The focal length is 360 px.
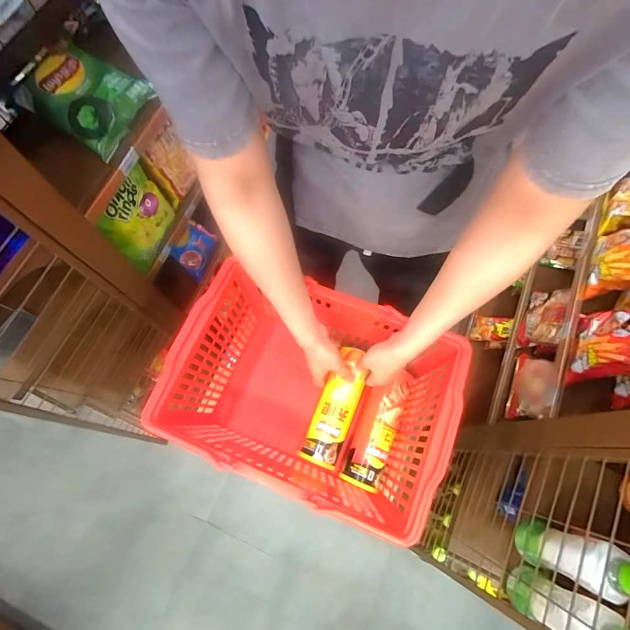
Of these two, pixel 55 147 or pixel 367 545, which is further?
pixel 367 545

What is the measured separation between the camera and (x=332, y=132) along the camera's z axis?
359mm

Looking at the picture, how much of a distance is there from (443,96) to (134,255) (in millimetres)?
711

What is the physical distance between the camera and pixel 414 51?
252mm

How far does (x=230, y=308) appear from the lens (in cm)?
61.8

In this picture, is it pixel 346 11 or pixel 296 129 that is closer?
pixel 346 11

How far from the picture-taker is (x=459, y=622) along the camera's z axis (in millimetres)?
1168

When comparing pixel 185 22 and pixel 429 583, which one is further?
pixel 429 583

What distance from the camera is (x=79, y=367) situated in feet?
2.158

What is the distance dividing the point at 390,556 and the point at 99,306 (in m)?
1.238

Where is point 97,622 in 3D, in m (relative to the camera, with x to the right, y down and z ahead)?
(-0.716, 1.014, 1.159)

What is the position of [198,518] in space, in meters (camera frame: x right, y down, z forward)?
(-0.426, 0.748, 1.299)

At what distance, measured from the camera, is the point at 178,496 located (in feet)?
4.278

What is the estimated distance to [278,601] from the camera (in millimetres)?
1226

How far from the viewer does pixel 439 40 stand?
24.1cm

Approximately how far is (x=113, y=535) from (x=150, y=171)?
131.3cm

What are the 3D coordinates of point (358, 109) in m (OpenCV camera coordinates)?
(0.037, -0.173, 0.308)

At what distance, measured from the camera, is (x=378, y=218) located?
1.785 feet

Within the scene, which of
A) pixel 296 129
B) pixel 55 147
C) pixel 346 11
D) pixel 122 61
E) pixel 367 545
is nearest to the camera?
pixel 346 11

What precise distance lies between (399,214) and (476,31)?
30.6 centimetres

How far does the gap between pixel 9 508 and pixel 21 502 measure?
0.040m

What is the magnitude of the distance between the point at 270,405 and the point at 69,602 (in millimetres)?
1229

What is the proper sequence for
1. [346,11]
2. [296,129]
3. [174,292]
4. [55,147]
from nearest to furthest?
[346,11], [296,129], [55,147], [174,292]
